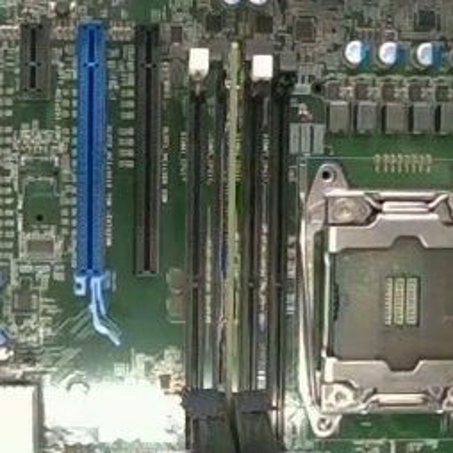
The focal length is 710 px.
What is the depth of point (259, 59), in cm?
24.1
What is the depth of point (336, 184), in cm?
26.1
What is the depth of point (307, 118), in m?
0.261
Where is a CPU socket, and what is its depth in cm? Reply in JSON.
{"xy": [403, 332], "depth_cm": 26.2}
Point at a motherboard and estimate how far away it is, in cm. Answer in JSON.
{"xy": [118, 166], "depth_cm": 25.9}
